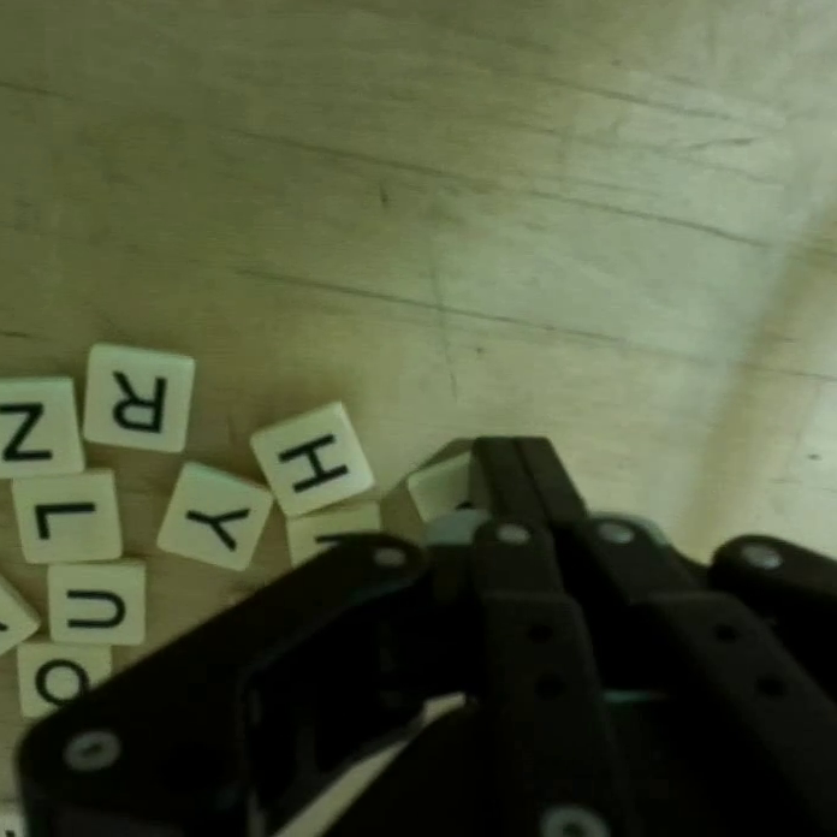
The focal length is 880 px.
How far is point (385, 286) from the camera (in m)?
0.160
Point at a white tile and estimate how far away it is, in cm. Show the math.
Pixel: (307, 447)
Edge pixels: (267, 477), (360, 443)
Size in pixels = √((360 - 267)² + (477 - 443)²) = 99 px
True size ≈ 1.9 cm
Distance from the camera = focal length × true size / size in pixels = 880 × 1.9 / 99 = 16.9 cm
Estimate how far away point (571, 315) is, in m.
0.165
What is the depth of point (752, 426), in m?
0.175
